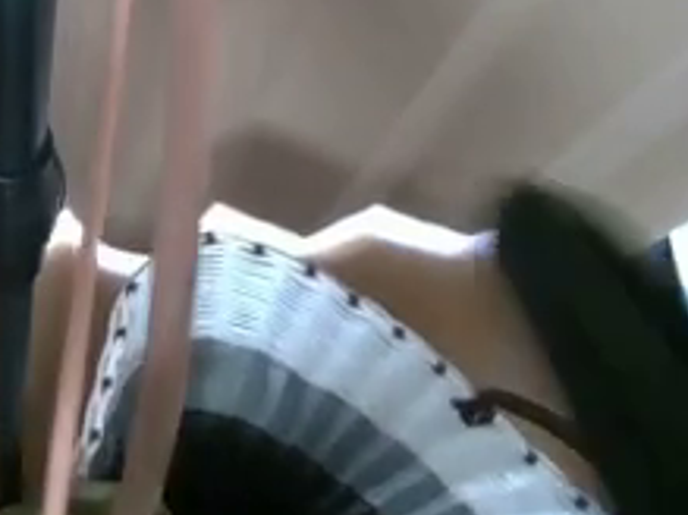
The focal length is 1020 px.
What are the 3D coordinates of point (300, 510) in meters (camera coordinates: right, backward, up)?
(-0.037, -0.832, -0.203)

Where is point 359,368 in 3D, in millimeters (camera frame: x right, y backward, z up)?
(8, -744, -79)

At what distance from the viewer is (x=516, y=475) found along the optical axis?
0.692 meters

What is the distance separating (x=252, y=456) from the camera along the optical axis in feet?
2.742

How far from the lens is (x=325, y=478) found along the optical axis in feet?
2.744

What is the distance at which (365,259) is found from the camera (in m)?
1.190

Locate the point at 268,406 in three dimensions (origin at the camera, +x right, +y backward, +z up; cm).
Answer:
(-6.0, -80.9, -11.7)

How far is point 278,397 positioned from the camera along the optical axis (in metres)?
0.801

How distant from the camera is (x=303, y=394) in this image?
79.3 centimetres

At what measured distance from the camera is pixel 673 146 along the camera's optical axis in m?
1.096

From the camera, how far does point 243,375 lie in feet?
2.585

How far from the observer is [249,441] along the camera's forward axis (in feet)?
2.741
